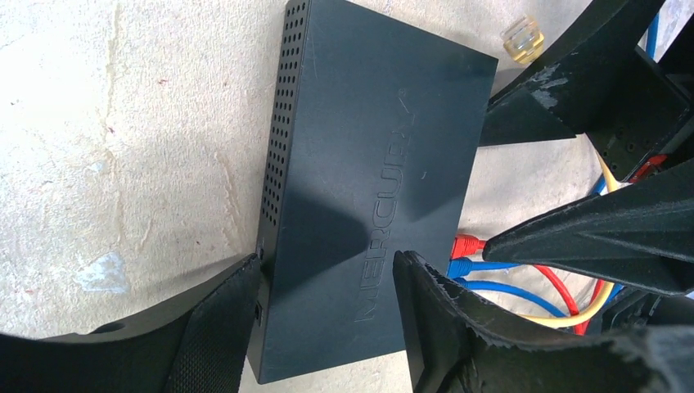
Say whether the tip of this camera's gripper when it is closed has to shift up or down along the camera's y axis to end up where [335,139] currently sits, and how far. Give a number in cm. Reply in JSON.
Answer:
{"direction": "up", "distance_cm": 4.8}

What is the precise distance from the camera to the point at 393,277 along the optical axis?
0.567 feet

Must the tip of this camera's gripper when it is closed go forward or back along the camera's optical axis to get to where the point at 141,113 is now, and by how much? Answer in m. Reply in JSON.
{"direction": "back", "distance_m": 0.024}

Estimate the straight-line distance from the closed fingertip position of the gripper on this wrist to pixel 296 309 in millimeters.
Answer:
28

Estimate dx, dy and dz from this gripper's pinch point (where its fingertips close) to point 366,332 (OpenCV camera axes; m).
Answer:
(0.015, 0.041, 0.026)

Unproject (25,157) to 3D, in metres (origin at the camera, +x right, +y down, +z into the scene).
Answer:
(-0.105, -0.013, 0.111)

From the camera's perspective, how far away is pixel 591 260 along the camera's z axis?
0.147 m

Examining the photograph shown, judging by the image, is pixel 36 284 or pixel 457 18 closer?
pixel 36 284

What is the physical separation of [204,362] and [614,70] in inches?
8.19

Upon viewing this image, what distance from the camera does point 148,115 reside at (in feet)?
0.411

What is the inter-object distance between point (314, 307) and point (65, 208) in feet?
0.327

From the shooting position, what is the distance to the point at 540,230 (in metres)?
0.137

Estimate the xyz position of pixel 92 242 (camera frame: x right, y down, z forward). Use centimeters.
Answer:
(-9.5, 1.6, 12.7)

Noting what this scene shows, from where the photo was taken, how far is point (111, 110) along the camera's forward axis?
0.119 metres

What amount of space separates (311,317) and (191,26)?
12.4 centimetres

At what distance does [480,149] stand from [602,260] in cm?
9.4

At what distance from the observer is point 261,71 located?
141 mm

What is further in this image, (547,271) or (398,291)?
(547,271)

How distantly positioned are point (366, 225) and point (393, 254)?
2.4 centimetres

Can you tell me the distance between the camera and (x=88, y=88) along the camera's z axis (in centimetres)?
11.5

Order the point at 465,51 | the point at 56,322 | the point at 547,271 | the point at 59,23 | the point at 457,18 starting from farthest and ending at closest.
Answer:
the point at 547,271 → the point at 457,18 → the point at 465,51 → the point at 56,322 → the point at 59,23

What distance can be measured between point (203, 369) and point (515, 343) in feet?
0.219

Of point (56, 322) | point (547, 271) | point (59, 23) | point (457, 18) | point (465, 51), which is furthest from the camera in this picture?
point (547, 271)

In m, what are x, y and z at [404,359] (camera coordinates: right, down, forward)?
(0.035, 0.108, 0.237)

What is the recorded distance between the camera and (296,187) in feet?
0.441

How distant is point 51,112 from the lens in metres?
0.112

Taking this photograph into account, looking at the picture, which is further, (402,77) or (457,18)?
(457,18)
